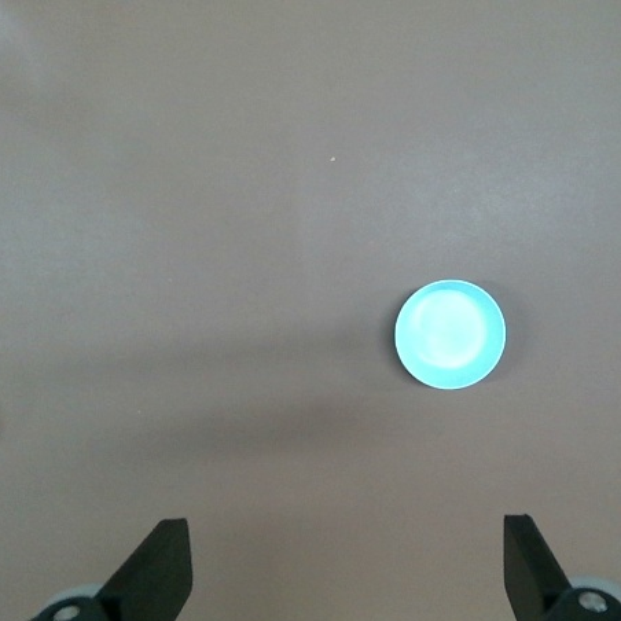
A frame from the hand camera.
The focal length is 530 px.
The span of the blue bowl near (451, 322) from edge to edge is 12 cm.
Along the camera's viewing axis, the blue bowl near (451, 322) is 60 cm out.
